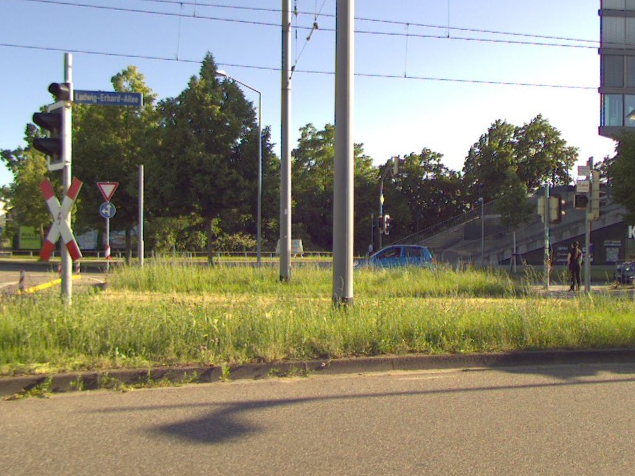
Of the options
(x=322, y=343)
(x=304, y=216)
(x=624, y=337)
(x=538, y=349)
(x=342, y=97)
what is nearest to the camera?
(x=322, y=343)

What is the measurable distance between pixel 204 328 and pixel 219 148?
1257 inches

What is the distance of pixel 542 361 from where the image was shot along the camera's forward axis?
7062 millimetres

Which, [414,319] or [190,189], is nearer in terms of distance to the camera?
[414,319]

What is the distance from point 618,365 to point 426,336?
2.11 metres

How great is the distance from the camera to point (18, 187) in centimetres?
4646

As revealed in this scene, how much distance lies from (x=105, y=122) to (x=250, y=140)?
14.4m

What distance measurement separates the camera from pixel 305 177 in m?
75.2

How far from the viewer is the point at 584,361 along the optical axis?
23.2ft

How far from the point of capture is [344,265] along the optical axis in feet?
31.6

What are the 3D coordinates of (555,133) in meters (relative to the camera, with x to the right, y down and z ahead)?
(29.56, -12.49, 77.09)

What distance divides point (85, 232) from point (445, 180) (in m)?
43.9

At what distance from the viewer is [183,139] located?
114 ft

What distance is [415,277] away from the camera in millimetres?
18248

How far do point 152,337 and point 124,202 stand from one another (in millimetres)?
35484

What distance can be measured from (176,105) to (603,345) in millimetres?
32831

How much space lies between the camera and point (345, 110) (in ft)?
31.5

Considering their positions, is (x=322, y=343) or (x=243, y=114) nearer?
(x=322, y=343)

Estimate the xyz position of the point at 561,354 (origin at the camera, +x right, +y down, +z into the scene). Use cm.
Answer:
(290, 133, 739)

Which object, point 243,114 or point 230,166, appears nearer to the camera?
point 230,166

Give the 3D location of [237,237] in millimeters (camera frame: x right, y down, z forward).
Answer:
(-8471, -56, 65350)

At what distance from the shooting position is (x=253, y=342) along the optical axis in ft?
21.6

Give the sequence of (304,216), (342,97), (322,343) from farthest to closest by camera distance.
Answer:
(304,216) → (342,97) → (322,343)
